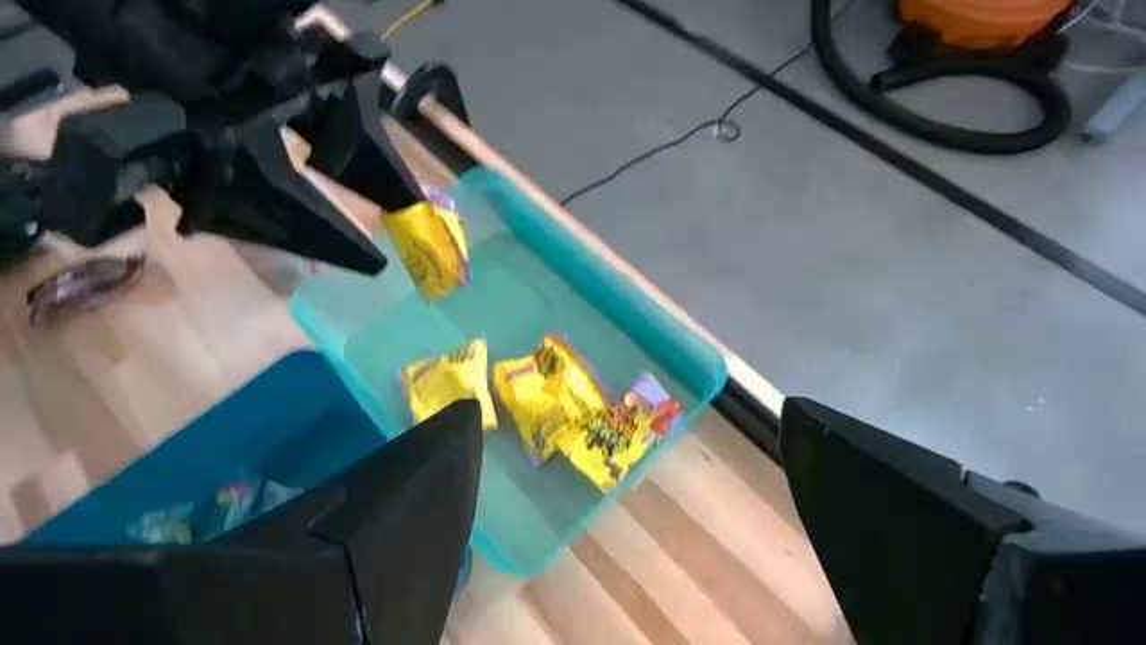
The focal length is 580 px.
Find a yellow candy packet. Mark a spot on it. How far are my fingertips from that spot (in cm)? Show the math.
Where the fingertips would meet: pixel (640, 421), depth: about 10.9 cm
Yellow candy packet: pixel (427, 246), depth: about 29.4 cm
Forward = object depth - fingertip depth = 29.4 - 10.9 = 18.5 cm
Right of the fingertips: about -9.0 cm
Down from the fingertips: about -5.7 cm
Distance = sqrt(forward^2 + right^2 + down^2) = sqrt(18.5^2 + (-9.0)^2 + (-5.7)^2) = 21.3 cm
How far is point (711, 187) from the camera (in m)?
1.663
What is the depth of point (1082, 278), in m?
1.480
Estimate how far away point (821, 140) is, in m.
1.749
